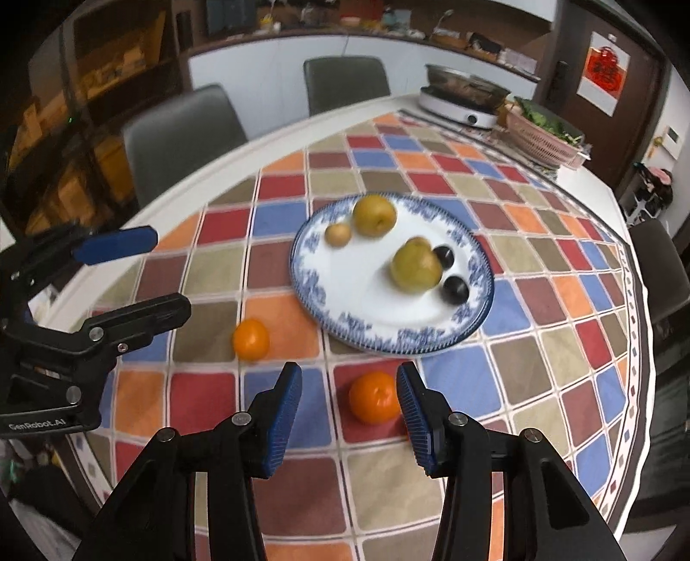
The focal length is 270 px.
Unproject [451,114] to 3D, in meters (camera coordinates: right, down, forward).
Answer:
(0.274, -0.488, 0.548)

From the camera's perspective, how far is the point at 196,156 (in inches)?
24.69

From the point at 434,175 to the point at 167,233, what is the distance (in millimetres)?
419

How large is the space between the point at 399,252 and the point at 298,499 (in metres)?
0.227

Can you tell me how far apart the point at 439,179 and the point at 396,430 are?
0.373 m

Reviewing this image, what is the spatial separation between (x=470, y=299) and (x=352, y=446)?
0.177 meters

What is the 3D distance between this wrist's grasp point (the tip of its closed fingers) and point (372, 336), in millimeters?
93

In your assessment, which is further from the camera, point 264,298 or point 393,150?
point 393,150

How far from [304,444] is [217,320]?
0.459 ft

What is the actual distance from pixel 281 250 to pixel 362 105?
59.7cm

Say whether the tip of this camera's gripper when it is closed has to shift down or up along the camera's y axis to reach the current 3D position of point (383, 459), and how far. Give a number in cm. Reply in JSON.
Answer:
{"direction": "down", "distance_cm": 8.8}

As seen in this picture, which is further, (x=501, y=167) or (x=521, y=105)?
(x=521, y=105)

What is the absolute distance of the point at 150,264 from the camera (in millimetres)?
268

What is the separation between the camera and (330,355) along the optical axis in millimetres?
222

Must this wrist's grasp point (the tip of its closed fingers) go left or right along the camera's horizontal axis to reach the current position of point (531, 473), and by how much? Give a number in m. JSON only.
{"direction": "right", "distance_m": 0.050}

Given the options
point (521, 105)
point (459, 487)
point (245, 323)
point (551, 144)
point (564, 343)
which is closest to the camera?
point (459, 487)

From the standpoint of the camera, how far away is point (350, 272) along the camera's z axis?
0.880ft

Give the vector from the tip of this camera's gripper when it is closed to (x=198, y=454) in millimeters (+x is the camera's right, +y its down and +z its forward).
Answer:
(-47, 12, -68)

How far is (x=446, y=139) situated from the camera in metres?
0.501

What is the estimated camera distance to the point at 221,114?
61.2cm

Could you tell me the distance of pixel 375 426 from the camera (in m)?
0.191

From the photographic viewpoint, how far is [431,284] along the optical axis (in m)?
0.231

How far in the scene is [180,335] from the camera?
22.2cm

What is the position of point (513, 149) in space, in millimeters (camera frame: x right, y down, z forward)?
(443, -398, 535)

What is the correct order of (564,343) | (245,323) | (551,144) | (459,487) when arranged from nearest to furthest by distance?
(459,487), (245,323), (564,343), (551,144)

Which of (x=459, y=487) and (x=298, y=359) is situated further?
(x=298, y=359)

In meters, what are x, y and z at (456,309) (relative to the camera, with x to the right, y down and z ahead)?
(0.104, 0.012, 0.243)
